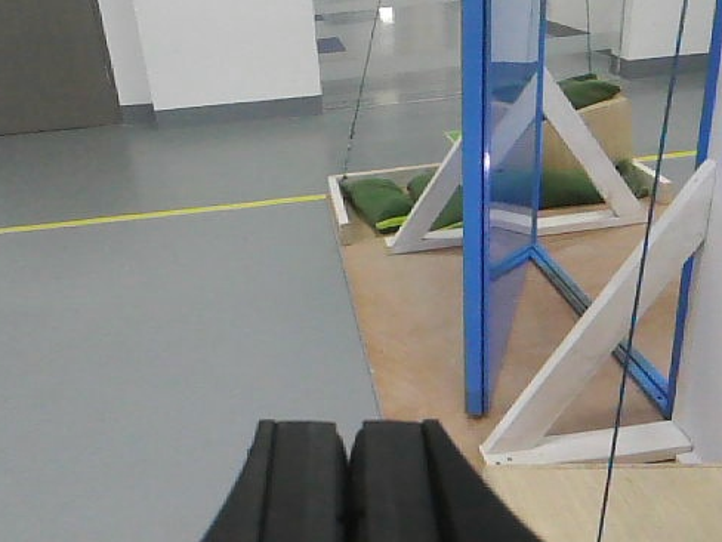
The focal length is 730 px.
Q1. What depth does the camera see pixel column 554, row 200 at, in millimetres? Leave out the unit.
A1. 2644

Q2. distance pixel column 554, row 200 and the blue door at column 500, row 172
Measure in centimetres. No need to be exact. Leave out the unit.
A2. 117

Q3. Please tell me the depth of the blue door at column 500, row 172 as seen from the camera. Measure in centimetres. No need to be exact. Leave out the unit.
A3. 154

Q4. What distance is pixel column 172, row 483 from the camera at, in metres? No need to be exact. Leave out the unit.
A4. 1.52

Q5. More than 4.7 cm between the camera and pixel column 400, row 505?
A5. Yep

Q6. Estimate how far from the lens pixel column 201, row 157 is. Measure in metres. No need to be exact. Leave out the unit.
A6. 3.78

